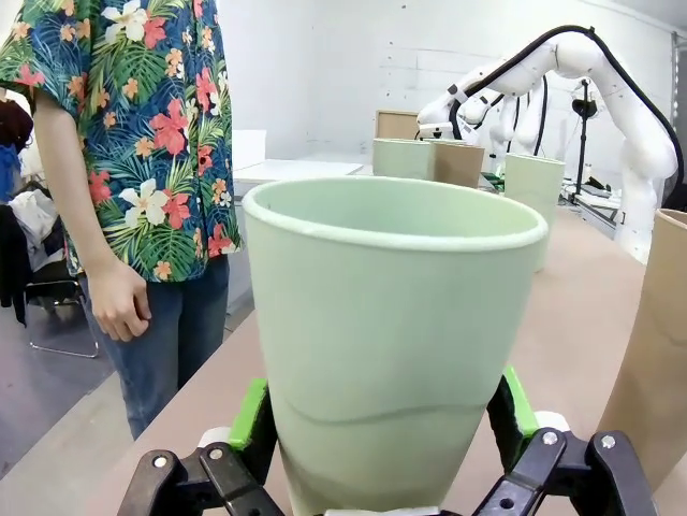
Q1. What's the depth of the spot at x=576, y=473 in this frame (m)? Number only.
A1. 0.076

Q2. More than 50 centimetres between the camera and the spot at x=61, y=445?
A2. Yes

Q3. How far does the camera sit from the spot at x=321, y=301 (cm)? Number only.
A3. 7.0

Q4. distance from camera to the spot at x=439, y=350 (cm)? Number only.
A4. 7.2

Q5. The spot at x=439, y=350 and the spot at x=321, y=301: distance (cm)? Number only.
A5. 2.5

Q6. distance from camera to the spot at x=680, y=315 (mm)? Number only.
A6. 134

